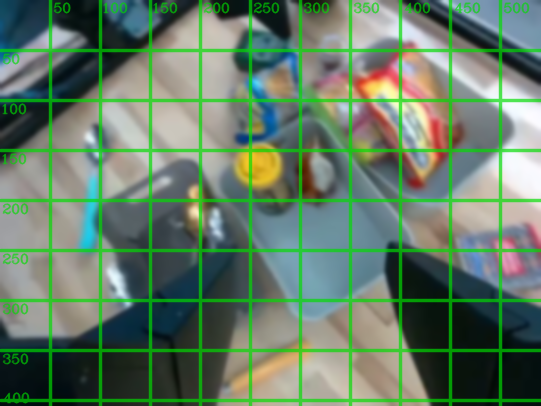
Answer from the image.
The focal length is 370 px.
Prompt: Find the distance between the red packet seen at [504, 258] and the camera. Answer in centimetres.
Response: 35.6

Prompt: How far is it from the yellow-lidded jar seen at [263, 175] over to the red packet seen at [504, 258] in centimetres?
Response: 25.5

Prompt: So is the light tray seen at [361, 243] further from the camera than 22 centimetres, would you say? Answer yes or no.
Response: Yes

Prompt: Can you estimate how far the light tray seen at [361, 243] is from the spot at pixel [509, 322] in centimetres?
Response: 37.8

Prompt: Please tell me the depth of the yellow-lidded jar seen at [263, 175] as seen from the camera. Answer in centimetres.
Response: 36.8

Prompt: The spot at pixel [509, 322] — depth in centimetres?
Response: 6.0

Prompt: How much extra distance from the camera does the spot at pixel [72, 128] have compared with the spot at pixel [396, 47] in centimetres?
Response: 15.2

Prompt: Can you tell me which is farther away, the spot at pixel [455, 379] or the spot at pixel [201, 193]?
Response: spot at pixel [201, 193]

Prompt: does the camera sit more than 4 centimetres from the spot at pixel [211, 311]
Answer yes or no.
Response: Yes

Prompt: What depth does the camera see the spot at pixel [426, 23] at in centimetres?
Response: 52.2

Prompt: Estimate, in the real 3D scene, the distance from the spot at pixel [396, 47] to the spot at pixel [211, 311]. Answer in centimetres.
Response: 44.6

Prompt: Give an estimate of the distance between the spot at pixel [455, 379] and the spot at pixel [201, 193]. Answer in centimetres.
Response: 41.1

